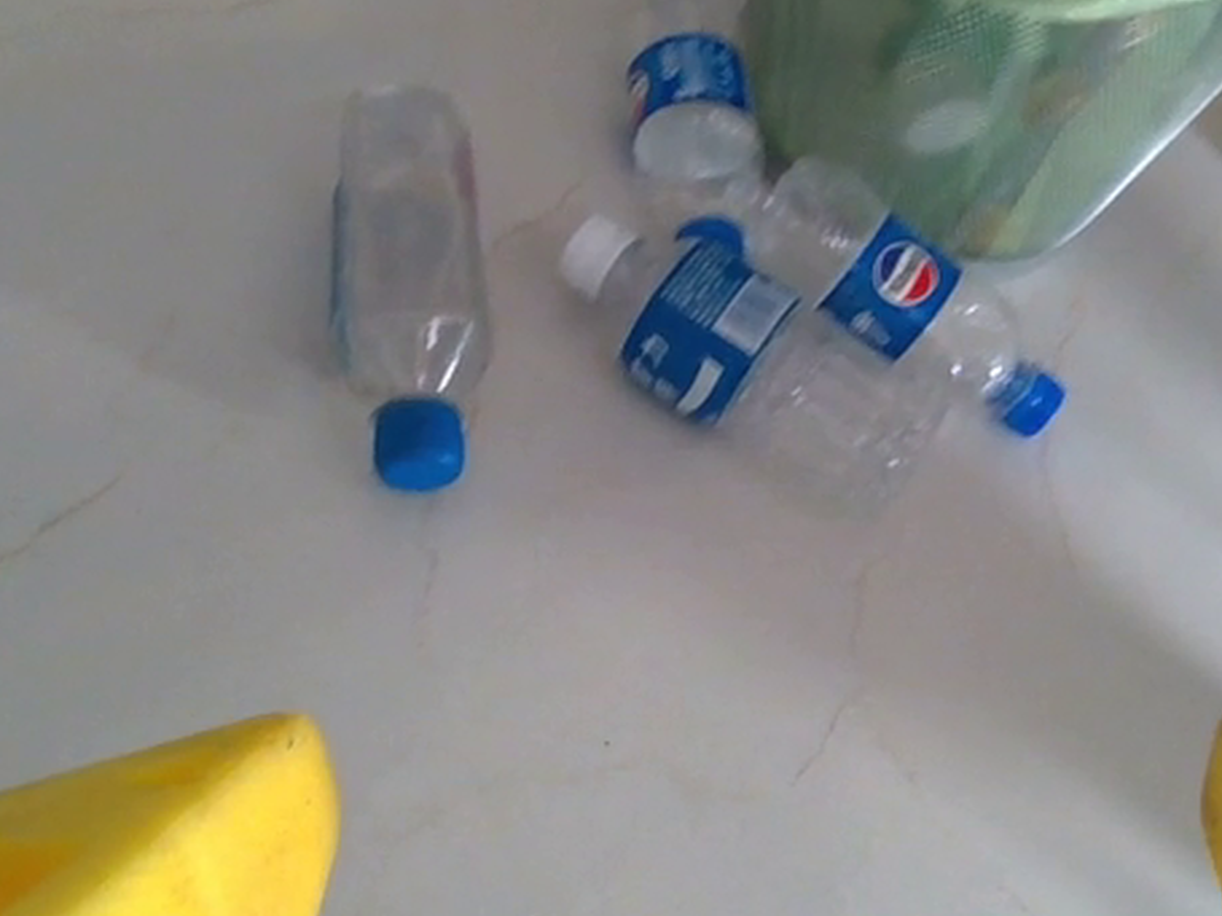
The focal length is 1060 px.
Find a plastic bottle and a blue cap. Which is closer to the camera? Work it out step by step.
Plastic bottle: at (823, 235), depth ≈ 45.1 cm
Blue cap: at (417, 431), depth ≈ 35.3 cm
Compare the depths: 35.3 < 45.1
Answer: blue cap
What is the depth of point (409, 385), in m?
0.366
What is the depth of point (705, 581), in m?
0.399
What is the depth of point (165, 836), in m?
0.070
